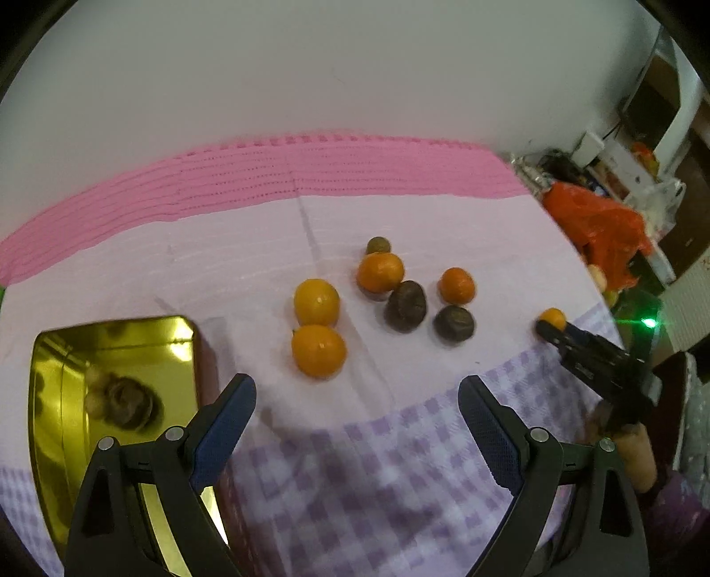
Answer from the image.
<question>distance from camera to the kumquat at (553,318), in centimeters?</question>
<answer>It's about 25.3 centimeters away.</answer>
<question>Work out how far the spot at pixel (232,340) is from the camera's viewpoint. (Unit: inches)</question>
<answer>7.8 inches.</answer>
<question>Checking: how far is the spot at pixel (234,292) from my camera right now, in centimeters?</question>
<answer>It's about 21.9 centimeters away.</answer>
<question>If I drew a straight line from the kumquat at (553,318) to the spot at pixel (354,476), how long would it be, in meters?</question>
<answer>Approximately 0.264 meters.</answer>
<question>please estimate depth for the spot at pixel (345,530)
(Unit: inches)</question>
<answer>I'd estimate 5.5 inches.</answer>
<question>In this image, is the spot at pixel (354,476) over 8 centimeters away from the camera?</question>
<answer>yes</answer>
